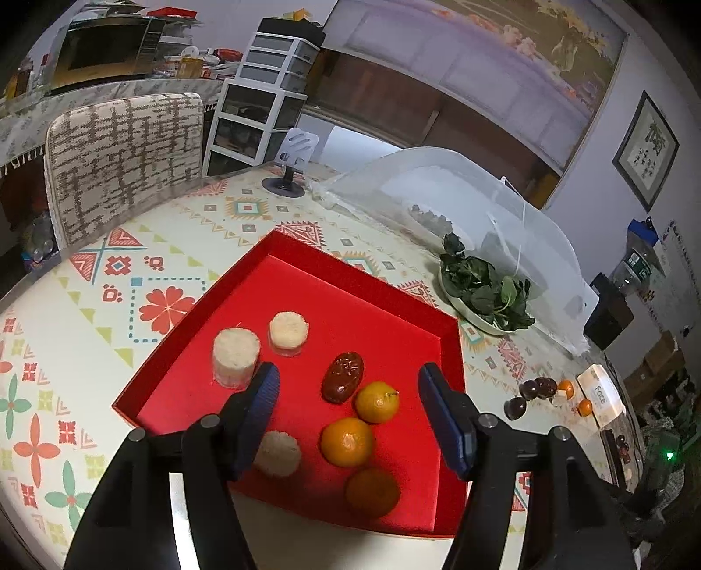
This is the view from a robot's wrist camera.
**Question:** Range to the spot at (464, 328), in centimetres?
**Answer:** 35.8 cm

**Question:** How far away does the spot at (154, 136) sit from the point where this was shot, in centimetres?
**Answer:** 36.0 cm

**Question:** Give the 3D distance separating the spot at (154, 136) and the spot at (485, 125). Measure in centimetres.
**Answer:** 152.4 cm

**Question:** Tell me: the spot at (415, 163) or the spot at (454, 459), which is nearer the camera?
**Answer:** The spot at (454, 459)

